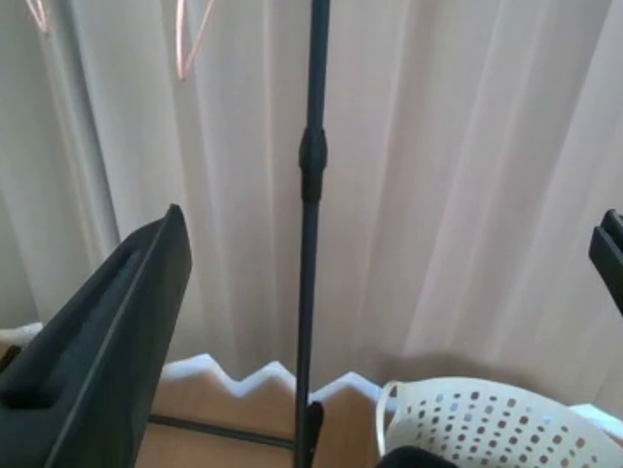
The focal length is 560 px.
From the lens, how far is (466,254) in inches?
42.39

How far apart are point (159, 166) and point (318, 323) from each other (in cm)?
46.9

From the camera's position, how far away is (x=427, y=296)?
113.8cm

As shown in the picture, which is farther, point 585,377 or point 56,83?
point 585,377

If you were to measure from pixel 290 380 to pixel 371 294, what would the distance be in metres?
0.36

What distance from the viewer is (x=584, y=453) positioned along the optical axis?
0.98m

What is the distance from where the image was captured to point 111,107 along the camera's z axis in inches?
38.27

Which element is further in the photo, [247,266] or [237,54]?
[247,266]

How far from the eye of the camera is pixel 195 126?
0.98m

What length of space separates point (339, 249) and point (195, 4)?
49.6 centimetres

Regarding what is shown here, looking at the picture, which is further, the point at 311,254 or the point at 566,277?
the point at 566,277

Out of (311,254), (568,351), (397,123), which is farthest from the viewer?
(568,351)

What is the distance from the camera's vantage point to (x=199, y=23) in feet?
2.84

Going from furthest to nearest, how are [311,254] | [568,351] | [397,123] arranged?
[568,351]
[397,123]
[311,254]

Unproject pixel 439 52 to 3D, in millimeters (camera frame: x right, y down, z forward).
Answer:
(191, -271, 842)

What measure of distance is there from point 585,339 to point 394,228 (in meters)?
0.49

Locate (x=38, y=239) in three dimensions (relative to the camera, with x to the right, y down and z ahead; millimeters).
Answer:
(-563, 12, 1200)

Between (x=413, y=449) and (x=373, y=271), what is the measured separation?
40.5 cm

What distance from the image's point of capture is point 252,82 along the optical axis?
94.5 centimetres

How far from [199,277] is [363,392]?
504 millimetres

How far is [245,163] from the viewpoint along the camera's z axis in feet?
3.40

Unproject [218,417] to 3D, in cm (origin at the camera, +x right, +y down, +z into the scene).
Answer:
(-22.1, 43.4, 132.9)

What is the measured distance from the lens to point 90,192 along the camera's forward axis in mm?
1078
